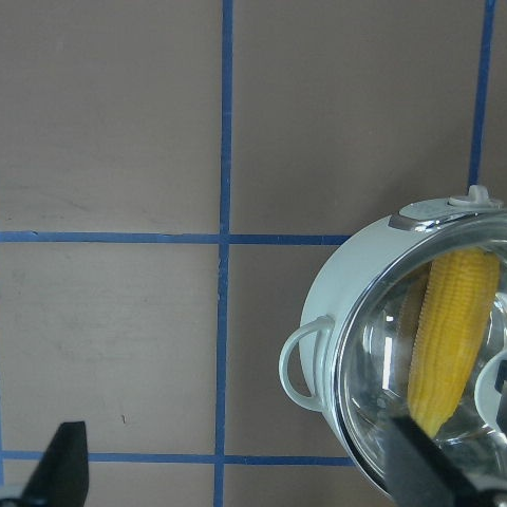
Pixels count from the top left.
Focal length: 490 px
Depth aside, aligning with the corn located at <464, 275> needs a move of 0.21 meters right and 0.02 meters up.
The off-center distance of the lid located at <415, 351> from the gripper centerline is 0.18 meters right.
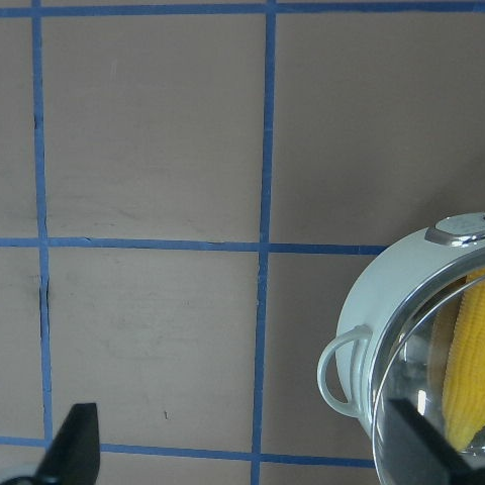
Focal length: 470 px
The off-center distance of the lid located at <453, 361> from the gripper centerline is 0.22 meters right.
